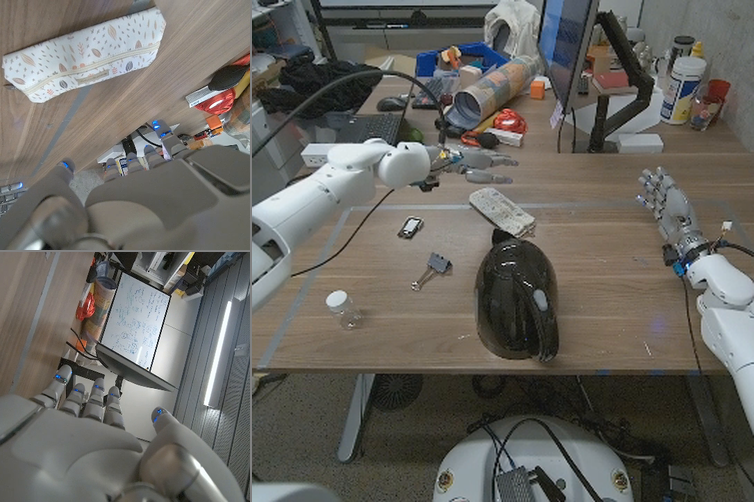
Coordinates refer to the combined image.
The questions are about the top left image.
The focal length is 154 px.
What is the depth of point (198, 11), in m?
0.205
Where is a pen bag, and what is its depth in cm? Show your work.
Pixel: (84, 59)
Edge pixels: (11, 83), (163, 31)
Size in pixels = √((163 - 11)² + (83 - 31)²) = 161 px
Physical size ≈ 20.1 cm
Depth = focal length × physical size / size in pixels = 154 × 20.1 / 161 = 19.2 cm
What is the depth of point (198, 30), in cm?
23.4
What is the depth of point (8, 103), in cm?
25.6
